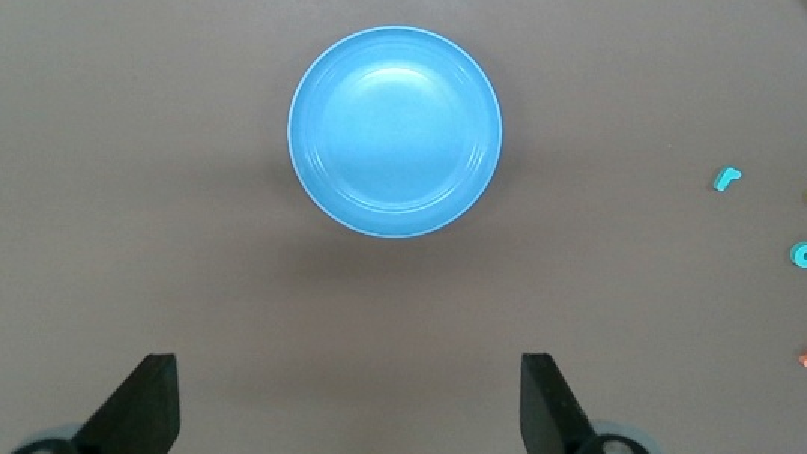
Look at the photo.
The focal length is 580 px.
1. how much further forward from fingertips to the blue plate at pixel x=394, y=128
(a) 0.397m
(b) 0.727m
(c) 0.217m
(a) 0.397m
2. Compute the up-down displacement of the blue plate from the gripper's pointing axis in the gripper's own frame.
(a) 0.045m up
(b) 0.045m down
(a) 0.045m up
3. Can you confirm the blue plate lies to the right of the end effector?
(a) Yes
(b) No
(a) Yes
